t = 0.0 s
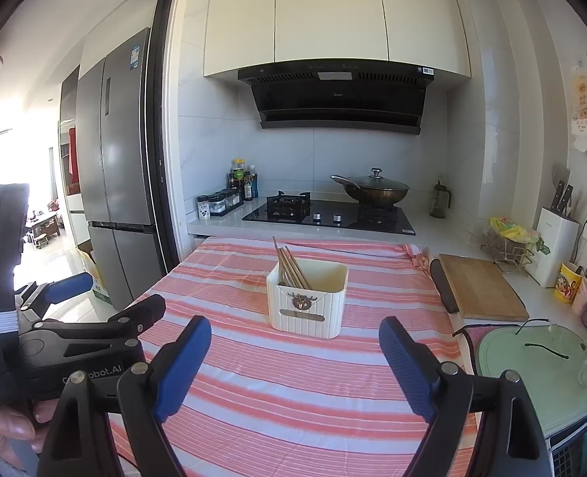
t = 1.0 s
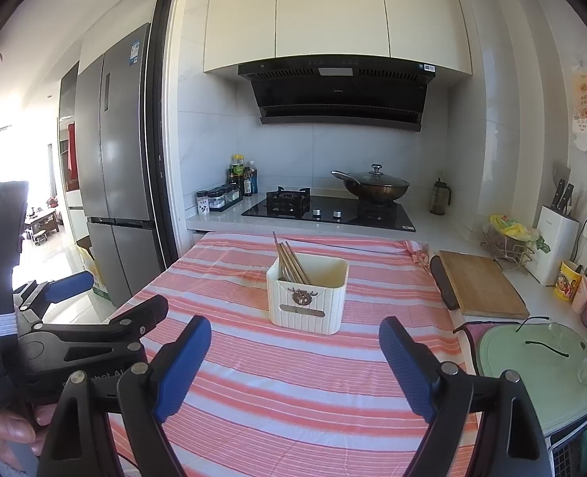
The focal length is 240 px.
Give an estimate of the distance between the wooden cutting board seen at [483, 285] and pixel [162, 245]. 1.29 metres.
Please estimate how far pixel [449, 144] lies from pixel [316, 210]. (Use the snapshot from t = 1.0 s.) 0.87 metres.
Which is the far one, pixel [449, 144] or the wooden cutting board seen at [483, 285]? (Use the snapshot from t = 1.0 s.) Pixel [449, 144].
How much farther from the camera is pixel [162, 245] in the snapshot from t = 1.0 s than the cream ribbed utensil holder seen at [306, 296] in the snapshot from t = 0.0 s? 0.61 metres.
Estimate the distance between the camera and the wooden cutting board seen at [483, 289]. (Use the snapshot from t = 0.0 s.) 0.50 metres.
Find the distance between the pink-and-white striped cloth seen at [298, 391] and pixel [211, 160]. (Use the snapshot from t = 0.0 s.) 1.17 metres.
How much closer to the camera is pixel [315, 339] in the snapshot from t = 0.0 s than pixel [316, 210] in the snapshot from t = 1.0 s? 0.54 metres.
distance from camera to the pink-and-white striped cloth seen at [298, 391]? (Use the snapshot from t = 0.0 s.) 0.37 metres.
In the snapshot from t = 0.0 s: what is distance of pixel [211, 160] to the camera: 1.21 metres.
